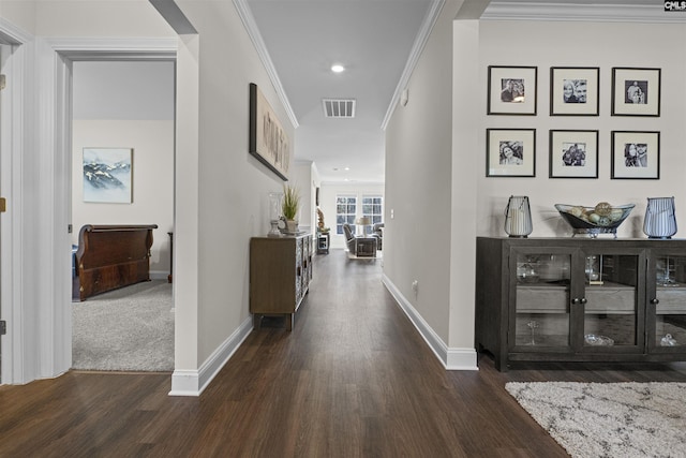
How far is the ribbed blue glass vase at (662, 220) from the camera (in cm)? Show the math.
Edge pixels: (659, 197), (659, 239)
Physical span ~ 28.4 cm
Apparent span = 239 - 197 = 42 px
Focal length ~ 350 px
Depth = focal length * physical span / apparent span = 350 * 28.4 / 42 = 236.7 cm
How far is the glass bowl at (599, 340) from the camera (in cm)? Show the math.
Edge pixels: (584, 339), (614, 342)
Physical span ~ 19.4 cm
Apparent span = sqrt((614 - 584)**2 + (342 - 339)**2) = 30 px
Depth = focal length * physical span / apparent span = 350 * 19.4 / 30 = 226.3 cm
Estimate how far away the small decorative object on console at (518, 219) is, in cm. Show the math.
Edge pixels: (518, 195), (518, 237)
Physical span ~ 28.2 cm
Apparent span = 237 - 195 = 42 px
Depth = focal length * physical span / apparent span = 350 * 28.2 / 42 = 235.0 cm
